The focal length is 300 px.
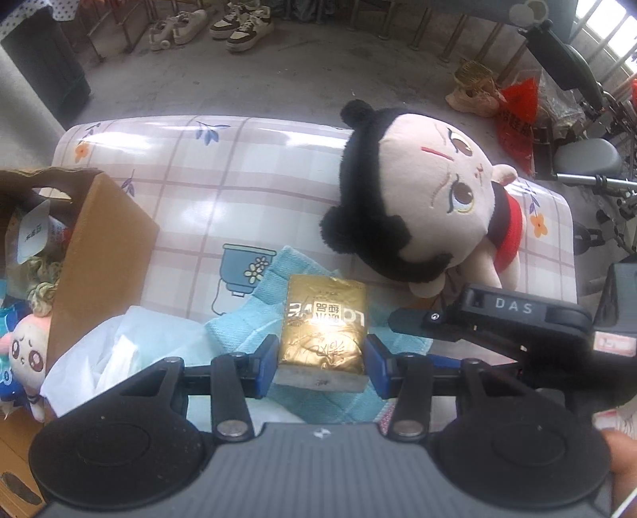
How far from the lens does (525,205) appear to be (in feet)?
1.029

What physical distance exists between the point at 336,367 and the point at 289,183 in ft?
0.684

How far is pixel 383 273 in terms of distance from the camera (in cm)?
22.4

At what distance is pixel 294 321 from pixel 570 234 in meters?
0.421

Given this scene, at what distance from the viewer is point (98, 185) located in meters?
0.166

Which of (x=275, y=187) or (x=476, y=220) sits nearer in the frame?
(x=476, y=220)

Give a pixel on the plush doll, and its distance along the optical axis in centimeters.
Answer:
(422, 195), 18.8 centimeters

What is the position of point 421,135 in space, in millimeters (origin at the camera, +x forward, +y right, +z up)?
(195, 75, 102)

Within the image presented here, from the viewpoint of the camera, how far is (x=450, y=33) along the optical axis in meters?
0.873

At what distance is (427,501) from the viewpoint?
3.8 cm

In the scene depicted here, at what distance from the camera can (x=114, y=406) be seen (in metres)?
0.058

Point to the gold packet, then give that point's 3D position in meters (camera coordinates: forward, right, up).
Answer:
(325,325), at (0.142, 0.002, -0.025)

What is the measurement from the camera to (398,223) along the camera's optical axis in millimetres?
194

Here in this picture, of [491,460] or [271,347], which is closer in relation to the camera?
[491,460]

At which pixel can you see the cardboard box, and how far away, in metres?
(102, 258), 0.187 metres

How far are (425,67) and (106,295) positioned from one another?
1295mm

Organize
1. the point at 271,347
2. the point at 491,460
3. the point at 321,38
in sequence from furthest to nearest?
1. the point at 321,38
2. the point at 271,347
3. the point at 491,460

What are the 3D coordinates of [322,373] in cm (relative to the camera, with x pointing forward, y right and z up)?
(13.2, 0.1, -4.6)

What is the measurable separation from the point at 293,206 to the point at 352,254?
2.88 inches

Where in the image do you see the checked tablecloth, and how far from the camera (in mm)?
(247, 179), 287 mm

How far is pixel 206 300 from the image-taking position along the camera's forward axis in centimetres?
25.8
